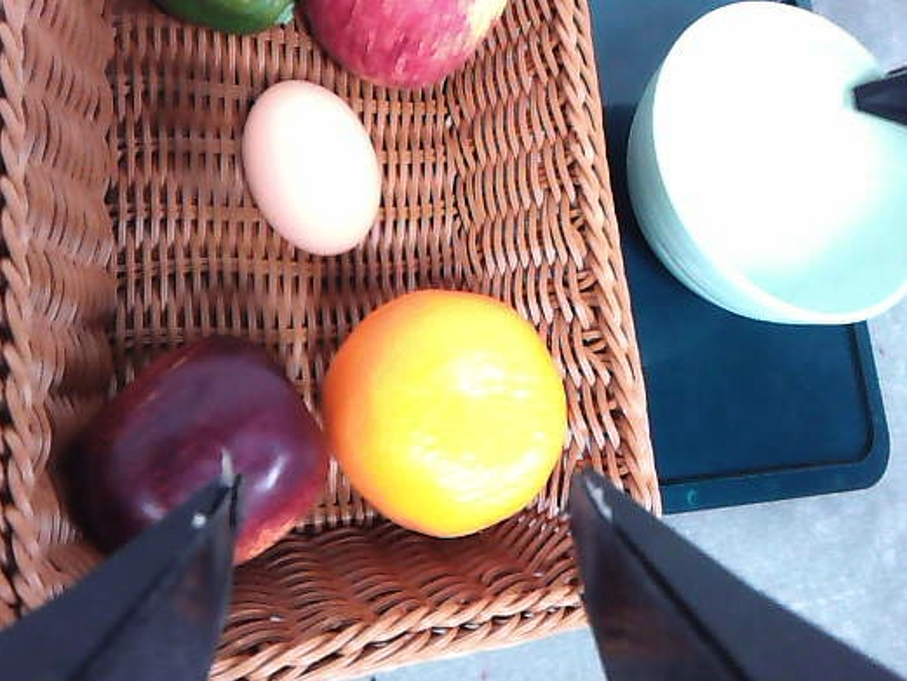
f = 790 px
Operator: Planning a pinch grasp on the egg near <312, 175>: how wide is it? Use mm. No need to be exact. Answer in a sentence.
Robot: The true width of the egg near <312, 175> is 43 mm.
Operator: What's the 3D distance the dark red apple near <211, 397> to the basket near <119, 232>? Use mm. No need to be exact. Answer in a sentence.
Robot: The basket near <119, 232> lies at a distance from the dark red apple near <211, 397> of about 87 mm.
